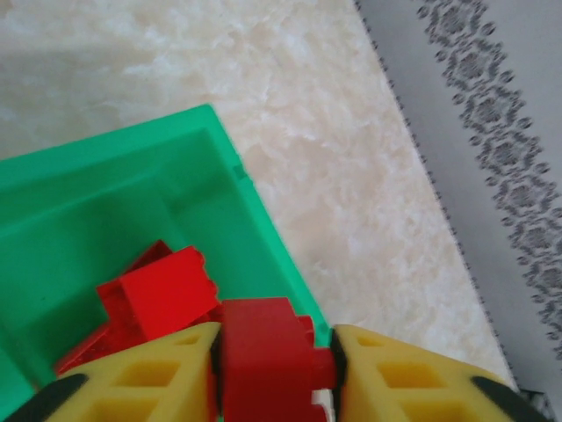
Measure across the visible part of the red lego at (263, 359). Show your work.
True size ≈ 2.6 cm
Opposite edges: (221, 359), (333, 359)
Apparent size = 333 - 221 = 112 px
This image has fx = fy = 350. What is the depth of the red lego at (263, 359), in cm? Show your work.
Distance = focal length × true size / apparent size = 350 × 2.6 / 112 = 8.1 cm
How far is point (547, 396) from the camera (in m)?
0.504
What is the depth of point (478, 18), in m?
0.389
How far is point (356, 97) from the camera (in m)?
0.380
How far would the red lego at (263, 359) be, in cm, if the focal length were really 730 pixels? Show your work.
Distance = focal length × true size / apparent size = 730 × 2.6 / 112 = 16.9 cm
